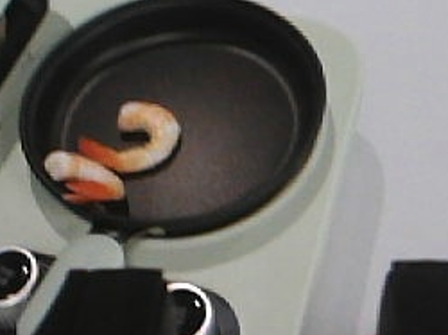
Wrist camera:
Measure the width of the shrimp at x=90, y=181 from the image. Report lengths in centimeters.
3.3

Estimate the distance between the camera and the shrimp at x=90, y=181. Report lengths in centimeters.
44.0

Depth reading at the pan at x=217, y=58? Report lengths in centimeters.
52.1

